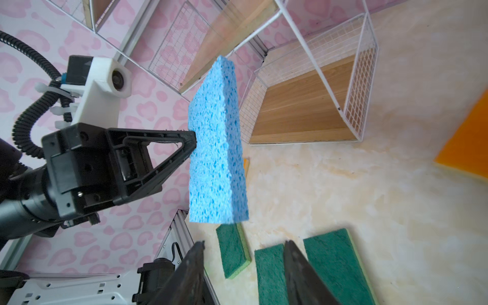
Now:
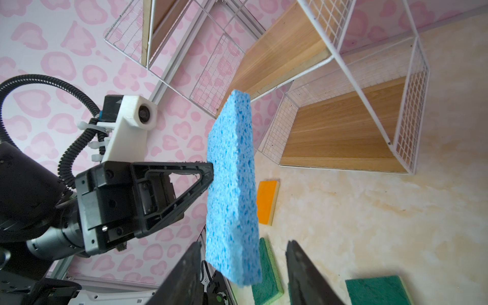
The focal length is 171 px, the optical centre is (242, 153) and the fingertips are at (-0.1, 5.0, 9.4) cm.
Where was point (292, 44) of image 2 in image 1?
[247, 6]
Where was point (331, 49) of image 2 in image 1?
[278, 3]
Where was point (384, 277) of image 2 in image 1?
[334, 231]
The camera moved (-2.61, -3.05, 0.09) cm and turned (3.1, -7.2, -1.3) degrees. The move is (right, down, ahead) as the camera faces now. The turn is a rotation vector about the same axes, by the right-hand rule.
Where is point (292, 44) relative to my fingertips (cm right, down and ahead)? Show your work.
Same point in image 1: (247, 6)
Lens distortion: small
Corrected for the turn = (247, 6) rotated by (-3.1, 7.2, 1.3) degrees = (271, 20)
Parallax in y = 20 - 44 = -24 px
Pixels from centre = 20 - 153 = -133 px
Depth = (focal length * move down - pixels from centre * move ahead) / parallax = (171 * (-3.05) - (-133) * 0.09) / (-24) = (-521.55 - (-11.97)) / (-24) = -509.58 / (-24) = 21.2 cm
Right of the camera ~ 6.1 cm
Down from the camera ~ -12.7 cm
Offset = (right, down, depth) - fingertips = (6.1, -12.7, 21.2) - (-0.1, 5.0, 9.4) = (6.2, -17.7, 11.8) cm
Would the fingertips close on that exact spot? no
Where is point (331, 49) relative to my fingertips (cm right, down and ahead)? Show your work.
Same point in image 1: (278, 3)
Lens distortion: small
Corrected for the turn = (278, 3) rotated by (-3.1, 7.2, 1.3) degrees = (302, 15)
Parallax in y = 15 - 49 = -34 px
Pixels from centre = 15 - 153 = -138 px
Depth = (focal length * move down - pixels from centre * move ahead) / parallax = (171 * (-3.05) - (-138) * 0.09) / (-34) = (-521.55 - (-12.42)) / (-34) = -509.13 / (-34) = 15.0 cm
Right of the camera ~ 7.8 cm
Down from the camera ~ -8.6 cm
Offset = (right, down, depth) - fingertips = (7.8, -8.6, 15.0) - (-0.1, 5.0, 9.4) = (7.9, -13.6, 5.6) cm
Would the fingertips close on that exact spot? no
